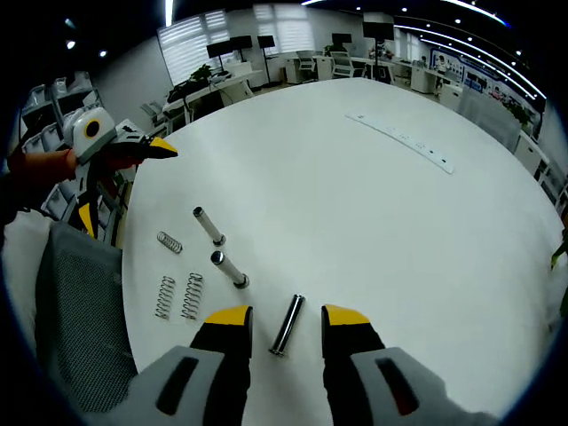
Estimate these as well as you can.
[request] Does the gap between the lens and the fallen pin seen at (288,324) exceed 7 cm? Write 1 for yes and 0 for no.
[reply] 1
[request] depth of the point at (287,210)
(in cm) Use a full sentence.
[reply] The camera sees the point at (287,210) at a depth of 23.8 cm.
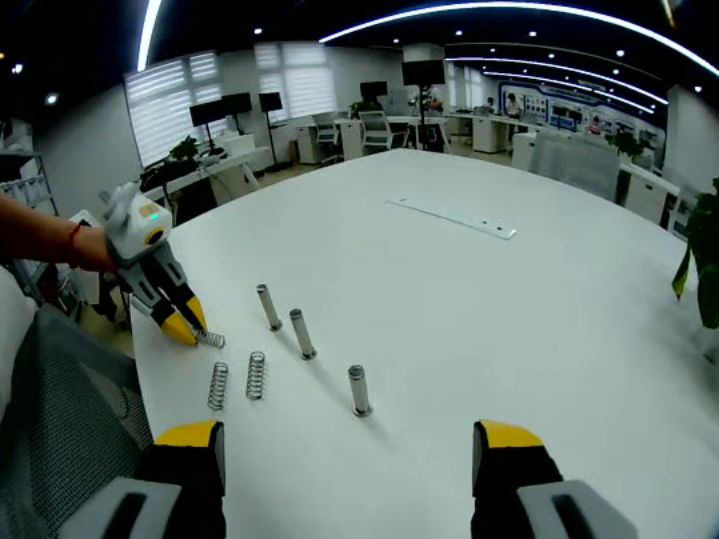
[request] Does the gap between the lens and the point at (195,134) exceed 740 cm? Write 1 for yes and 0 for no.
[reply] 0
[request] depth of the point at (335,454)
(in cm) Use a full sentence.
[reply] The camera sees the point at (335,454) at a depth of 18.7 cm.
